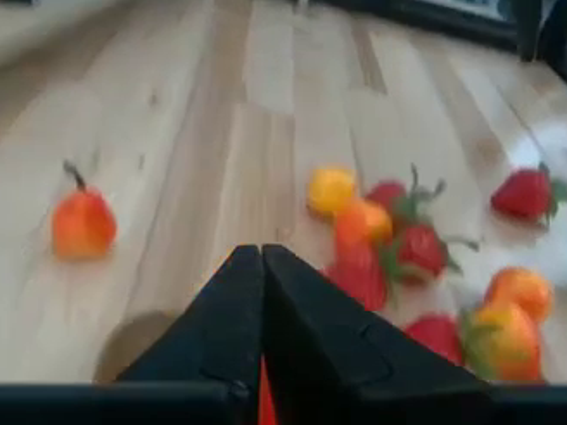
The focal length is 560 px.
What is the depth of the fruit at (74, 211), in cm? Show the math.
True size ≈ 2.6 cm
Edge pixels: (54, 211), (111, 211)
Apparent size = 111 - 54 = 57 px
Distance from the camera = focal length × true size / apparent size = 560 × 2.6 / 57 = 25.5 cm
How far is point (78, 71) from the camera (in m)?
0.408
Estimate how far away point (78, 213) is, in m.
0.255
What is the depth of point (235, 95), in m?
0.432
